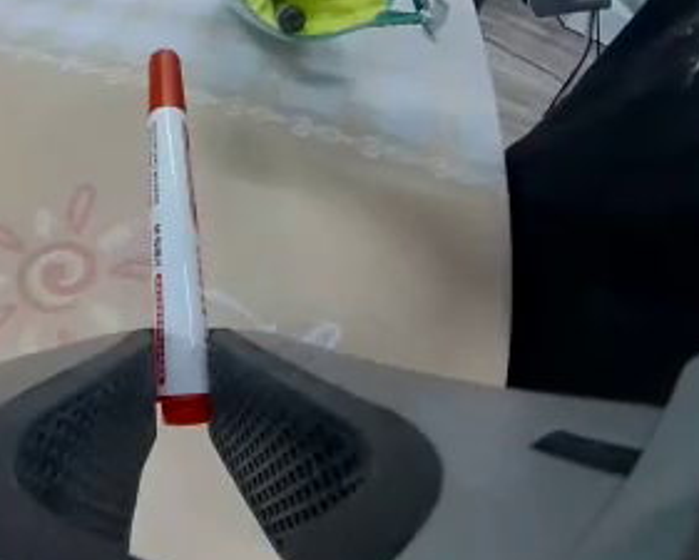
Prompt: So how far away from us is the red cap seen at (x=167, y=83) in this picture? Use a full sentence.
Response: The camera's distance to the red cap seen at (x=167, y=83) comes out to 12.1cm.

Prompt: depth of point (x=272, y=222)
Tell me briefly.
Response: The estimated depth of point (x=272, y=222) from the camera is 23.4cm.

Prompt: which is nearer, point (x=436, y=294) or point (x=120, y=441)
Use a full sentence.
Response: Between point (x=120, y=441) and point (x=436, y=294), the nearer to the camera turns out to be point (x=120, y=441).

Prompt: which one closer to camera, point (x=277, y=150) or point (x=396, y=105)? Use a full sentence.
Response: Measured from the camera, the closer of point (x=277, y=150) and point (x=396, y=105) is point (x=277, y=150).

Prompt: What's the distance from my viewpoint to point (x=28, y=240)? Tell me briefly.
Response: The scene depth at point (x=28, y=240) is 16.4cm.

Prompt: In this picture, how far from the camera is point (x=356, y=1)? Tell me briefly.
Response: The camera sees point (x=356, y=1) at a depth of 19.6cm.

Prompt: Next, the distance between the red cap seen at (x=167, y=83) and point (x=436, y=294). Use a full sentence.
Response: The red cap seen at (x=167, y=83) and point (x=436, y=294) sit about 20.0cm from each other.

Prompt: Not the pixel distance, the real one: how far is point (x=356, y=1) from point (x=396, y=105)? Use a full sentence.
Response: The direct distance between point (x=356, y=1) and point (x=396, y=105) works out to 12.3cm.

